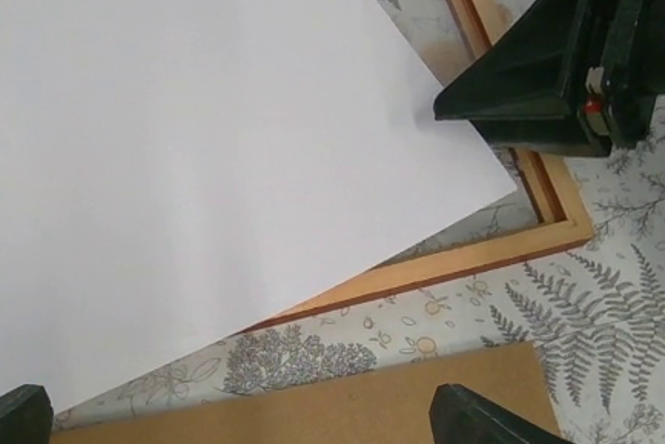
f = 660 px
from the fingertips, is the white sheet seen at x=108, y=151 under 20 cm away
[A] No
[B] Yes
-> A
